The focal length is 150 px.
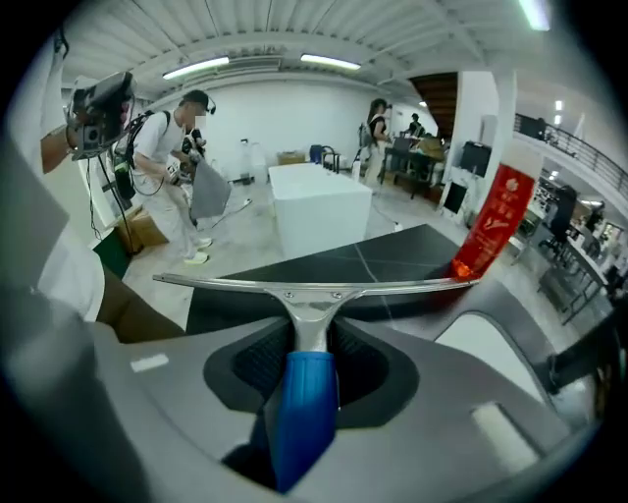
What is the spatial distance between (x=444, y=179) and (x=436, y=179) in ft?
0.576

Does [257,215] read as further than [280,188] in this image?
Yes

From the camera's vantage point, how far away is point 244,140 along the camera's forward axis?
10.473ft

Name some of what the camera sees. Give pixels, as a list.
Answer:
- blade [315, 286]
- blue handle [306, 414]

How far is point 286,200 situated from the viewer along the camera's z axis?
94.9 centimetres

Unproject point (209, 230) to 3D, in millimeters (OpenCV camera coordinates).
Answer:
(-1518, -264, 1871)

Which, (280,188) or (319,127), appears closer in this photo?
(280,188)

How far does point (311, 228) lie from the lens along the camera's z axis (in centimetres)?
112.6

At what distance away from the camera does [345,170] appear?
379.4cm

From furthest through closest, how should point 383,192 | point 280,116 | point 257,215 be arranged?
point 280,116 → point 383,192 → point 257,215

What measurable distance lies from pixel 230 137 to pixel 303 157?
2097 millimetres

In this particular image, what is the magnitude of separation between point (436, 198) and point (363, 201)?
2.226 m

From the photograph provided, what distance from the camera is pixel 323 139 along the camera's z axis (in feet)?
12.124

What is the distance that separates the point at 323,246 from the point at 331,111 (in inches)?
167.52

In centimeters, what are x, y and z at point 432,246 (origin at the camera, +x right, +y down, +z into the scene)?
(41.3, -0.9, 44.5)

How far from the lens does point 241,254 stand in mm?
1446

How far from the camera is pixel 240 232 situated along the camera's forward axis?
70.05 inches

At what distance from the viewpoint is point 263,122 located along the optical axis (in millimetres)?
3056
